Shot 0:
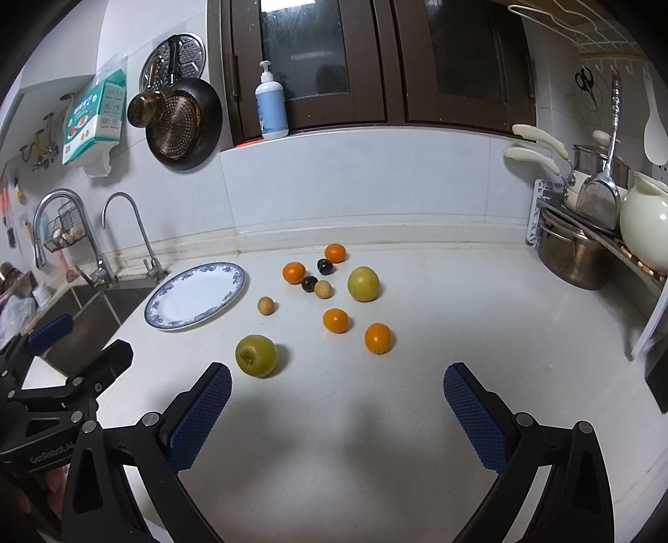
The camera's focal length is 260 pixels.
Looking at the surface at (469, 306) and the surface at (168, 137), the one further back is the surface at (168, 137).
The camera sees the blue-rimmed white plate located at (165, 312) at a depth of 40.7 centimeters.
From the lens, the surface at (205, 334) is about 35.2 centimeters away.
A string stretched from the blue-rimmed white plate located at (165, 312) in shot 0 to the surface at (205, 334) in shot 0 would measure 13.7 centimeters.
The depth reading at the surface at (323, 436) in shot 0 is 21.5 centimeters.
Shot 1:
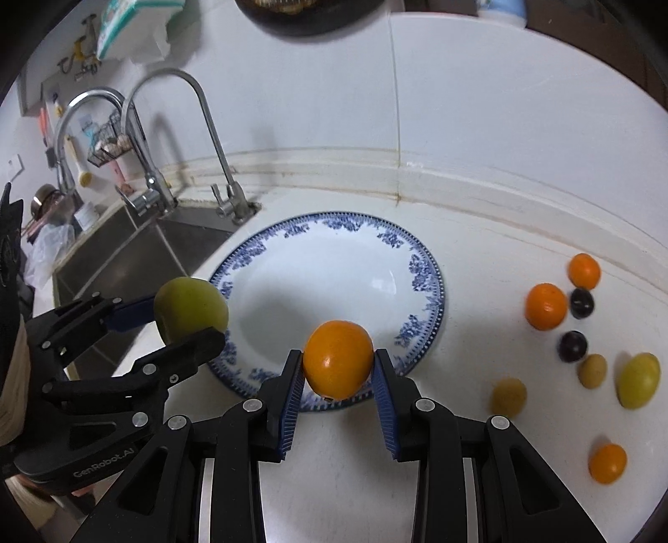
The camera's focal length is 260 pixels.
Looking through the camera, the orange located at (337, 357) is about 10.6 centimeters away.
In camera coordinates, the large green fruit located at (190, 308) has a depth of 12.9 centimeters.
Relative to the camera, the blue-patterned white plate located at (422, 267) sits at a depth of 21.8 centimeters.
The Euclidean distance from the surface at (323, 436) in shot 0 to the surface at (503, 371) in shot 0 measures 21.5 centimeters.
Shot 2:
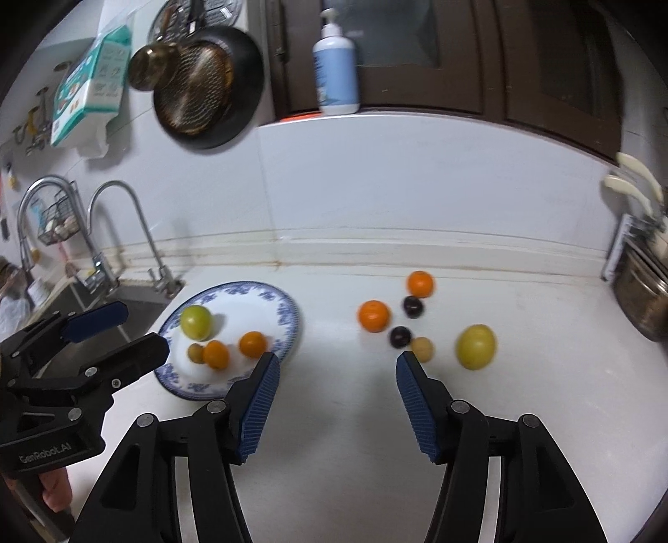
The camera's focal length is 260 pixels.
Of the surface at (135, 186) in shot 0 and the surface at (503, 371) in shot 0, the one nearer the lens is the surface at (503, 371) in shot 0.
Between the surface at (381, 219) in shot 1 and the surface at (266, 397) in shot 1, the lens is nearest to the surface at (266, 397) in shot 1.
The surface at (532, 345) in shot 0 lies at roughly 26.6 centimeters from the camera.
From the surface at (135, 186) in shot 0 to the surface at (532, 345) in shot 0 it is 93.9 centimeters.
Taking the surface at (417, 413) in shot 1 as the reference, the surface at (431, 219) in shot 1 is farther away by 21.5 centimeters.
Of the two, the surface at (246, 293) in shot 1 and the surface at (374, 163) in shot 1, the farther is the surface at (374, 163) in shot 1.
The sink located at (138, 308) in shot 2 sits 42.1 centimeters from the camera.
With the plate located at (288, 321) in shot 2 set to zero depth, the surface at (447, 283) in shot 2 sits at 5.8 centimeters.
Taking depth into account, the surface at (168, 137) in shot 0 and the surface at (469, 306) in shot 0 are 68.0 centimeters apart.
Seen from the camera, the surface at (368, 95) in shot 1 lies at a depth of 24.6 centimeters.
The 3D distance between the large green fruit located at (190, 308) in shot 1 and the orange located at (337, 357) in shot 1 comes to 8.8 centimeters.
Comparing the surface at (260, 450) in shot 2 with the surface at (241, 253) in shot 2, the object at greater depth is the surface at (241, 253) in shot 2.
